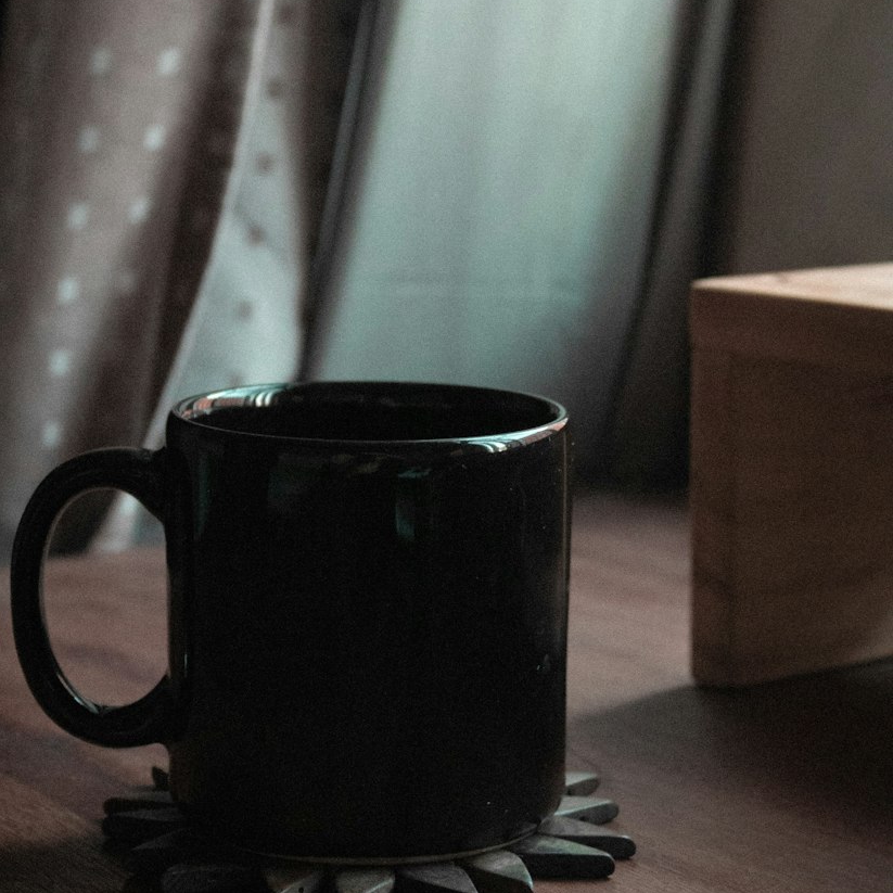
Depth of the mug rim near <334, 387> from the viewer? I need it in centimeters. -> Roughly 56.9 cm.
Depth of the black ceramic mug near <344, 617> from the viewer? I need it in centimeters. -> Roughly 50.5 cm.
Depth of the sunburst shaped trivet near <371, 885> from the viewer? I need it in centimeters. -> Roughly 51.1 cm.
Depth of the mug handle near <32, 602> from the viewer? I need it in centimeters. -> Roughly 53.2 cm.
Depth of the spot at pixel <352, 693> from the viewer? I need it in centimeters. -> Roughly 50.6 cm.
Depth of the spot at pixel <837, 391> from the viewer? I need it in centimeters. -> Roughly 64.8 cm.
